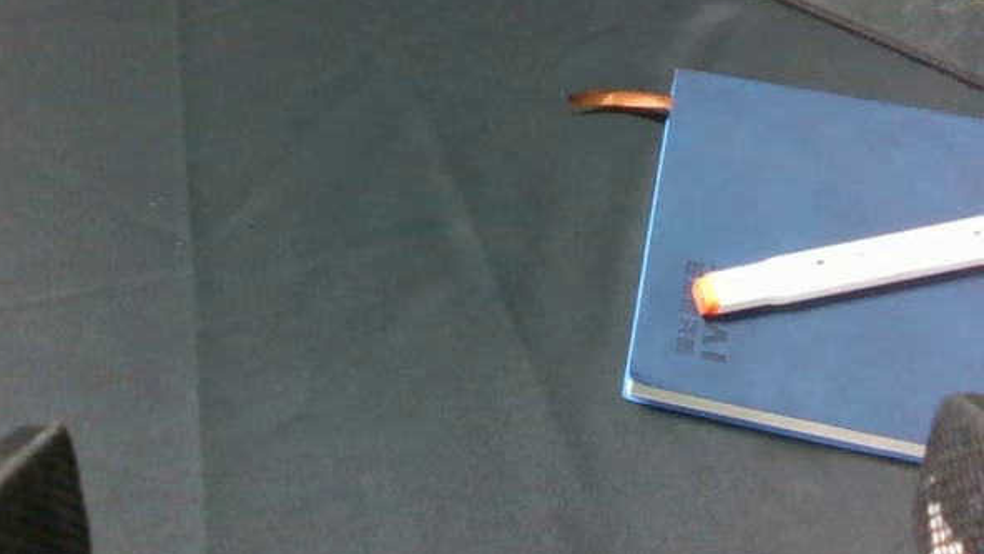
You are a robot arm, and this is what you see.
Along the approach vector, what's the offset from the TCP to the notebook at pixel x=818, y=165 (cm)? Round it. 28 cm.
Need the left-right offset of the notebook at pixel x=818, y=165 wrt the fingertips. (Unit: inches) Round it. Right 6 in.
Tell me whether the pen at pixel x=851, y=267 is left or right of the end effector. Right.
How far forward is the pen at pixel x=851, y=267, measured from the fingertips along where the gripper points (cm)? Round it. 23 cm.
